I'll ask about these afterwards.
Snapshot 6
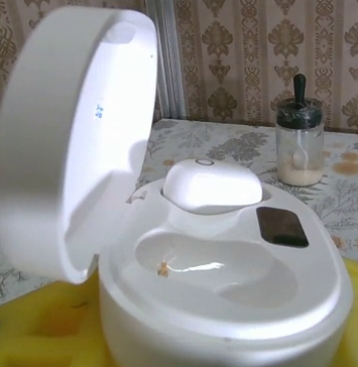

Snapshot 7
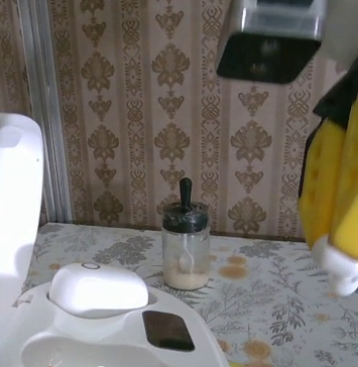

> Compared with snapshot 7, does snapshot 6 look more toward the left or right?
Left.
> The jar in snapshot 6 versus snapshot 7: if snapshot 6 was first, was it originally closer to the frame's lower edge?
No.
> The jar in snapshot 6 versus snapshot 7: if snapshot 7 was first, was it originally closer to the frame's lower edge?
Yes.
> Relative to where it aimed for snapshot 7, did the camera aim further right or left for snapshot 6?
Left.
